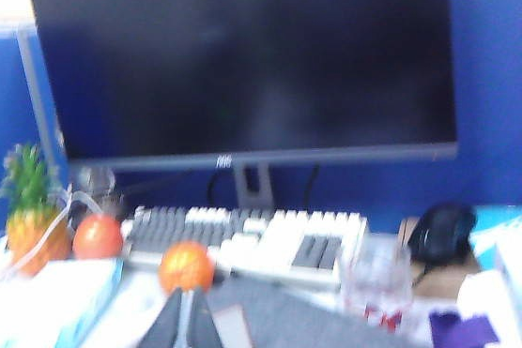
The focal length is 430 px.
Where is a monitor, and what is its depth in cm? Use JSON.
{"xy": [240, 37], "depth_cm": 58.1}
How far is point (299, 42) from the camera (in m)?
0.55
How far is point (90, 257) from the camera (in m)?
0.66
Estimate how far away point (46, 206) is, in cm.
74.0
